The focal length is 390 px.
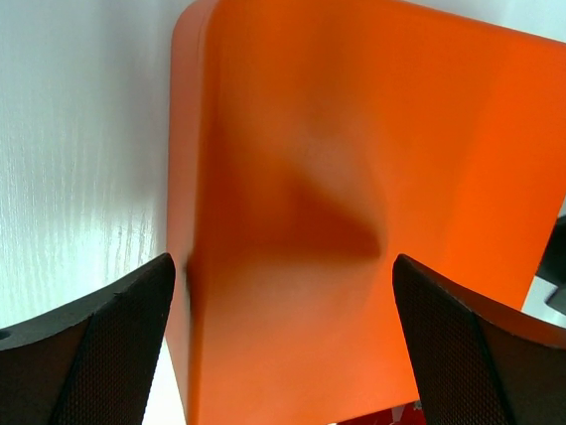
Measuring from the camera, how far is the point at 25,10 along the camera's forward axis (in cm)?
13.8

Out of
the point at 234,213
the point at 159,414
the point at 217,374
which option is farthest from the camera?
the point at 159,414

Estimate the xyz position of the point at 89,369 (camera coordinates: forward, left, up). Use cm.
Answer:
(8.6, 4.3, -3.5)

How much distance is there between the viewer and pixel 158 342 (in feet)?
0.430

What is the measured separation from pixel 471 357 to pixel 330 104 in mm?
82

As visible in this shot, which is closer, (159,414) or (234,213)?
(234,213)

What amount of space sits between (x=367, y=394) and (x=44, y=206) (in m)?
0.167

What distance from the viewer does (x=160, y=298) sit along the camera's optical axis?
0.133 m

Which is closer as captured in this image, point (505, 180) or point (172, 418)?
point (505, 180)

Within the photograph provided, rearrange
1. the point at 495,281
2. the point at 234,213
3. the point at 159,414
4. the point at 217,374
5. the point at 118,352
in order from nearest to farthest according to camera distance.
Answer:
the point at 118,352
the point at 234,213
the point at 217,374
the point at 495,281
the point at 159,414

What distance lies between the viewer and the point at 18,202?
0.517 ft

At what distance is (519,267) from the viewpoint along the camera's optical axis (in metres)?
0.195

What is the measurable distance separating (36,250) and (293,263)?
11.2cm

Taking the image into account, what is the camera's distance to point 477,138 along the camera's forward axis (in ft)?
0.505

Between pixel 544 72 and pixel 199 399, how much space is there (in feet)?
0.626

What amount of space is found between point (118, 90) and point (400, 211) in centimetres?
12.2

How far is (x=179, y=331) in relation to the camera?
16.0 cm

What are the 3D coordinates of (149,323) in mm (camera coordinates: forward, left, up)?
(122, 42, -35)

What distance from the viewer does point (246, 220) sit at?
129 mm

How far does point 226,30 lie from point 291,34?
0.019 metres

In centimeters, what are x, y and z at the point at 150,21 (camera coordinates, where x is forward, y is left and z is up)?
(15.5, 5.2, 7.5)

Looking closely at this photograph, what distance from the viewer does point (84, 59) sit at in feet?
0.493

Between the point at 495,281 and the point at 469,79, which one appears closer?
the point at 469,79
